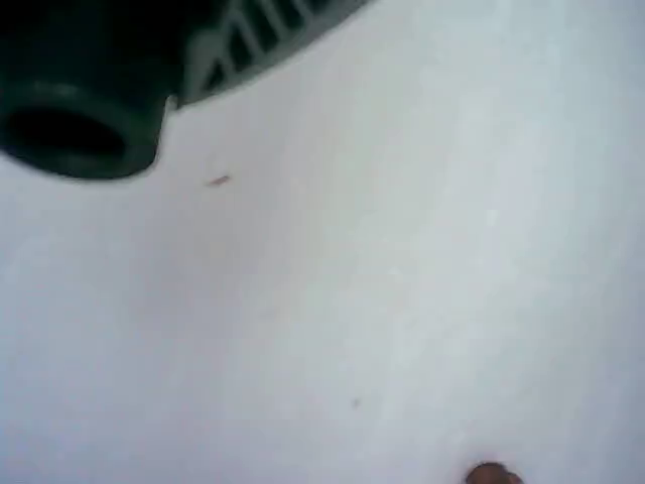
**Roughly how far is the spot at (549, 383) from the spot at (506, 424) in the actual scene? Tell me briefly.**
Approximately 1.3 inches.

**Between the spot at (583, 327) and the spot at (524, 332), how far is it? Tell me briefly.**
It's about 1.2 inches.

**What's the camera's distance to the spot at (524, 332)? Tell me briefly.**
It's roughly 10.2 inches from the lens.

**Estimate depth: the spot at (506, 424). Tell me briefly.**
The camera is 9.8 inches from the spot at (506, 424).

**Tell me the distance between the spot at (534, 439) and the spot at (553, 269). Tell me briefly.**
About 3.7 inches apart.

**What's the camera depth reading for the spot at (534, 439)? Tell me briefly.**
About 9.6 inches.

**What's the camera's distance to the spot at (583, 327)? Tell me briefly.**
The depth is 10.0 inches.

